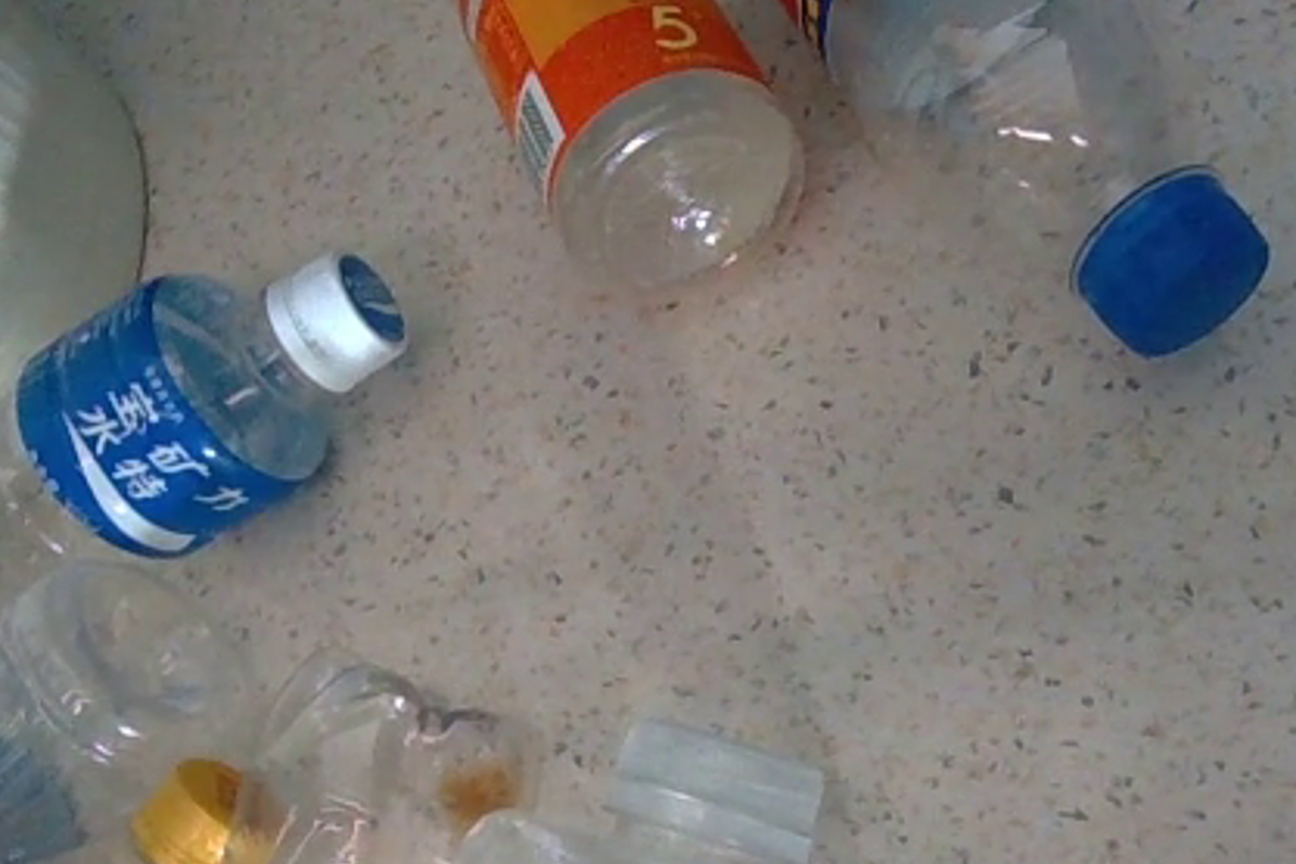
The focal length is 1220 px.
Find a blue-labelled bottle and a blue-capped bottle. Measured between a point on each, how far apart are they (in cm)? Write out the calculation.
Blue-labelled bottle: pixel (104, 679), depth ~ 28.4 cm
Blue-capped bottle: pixel (172, 418), depth ~ 28.9 cm
Difference in the image plane ~ 6.3 cm
Depth difference = 28.9 - 28.4 = 0.5 cm
Distance = sqrt(difference in the image plane**2 + depth difference**2) = sqrt(6.3**2 + 0.5**2) = 6.3 cm
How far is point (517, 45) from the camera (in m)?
0.273
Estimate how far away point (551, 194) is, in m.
0.266
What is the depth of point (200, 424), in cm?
29.1
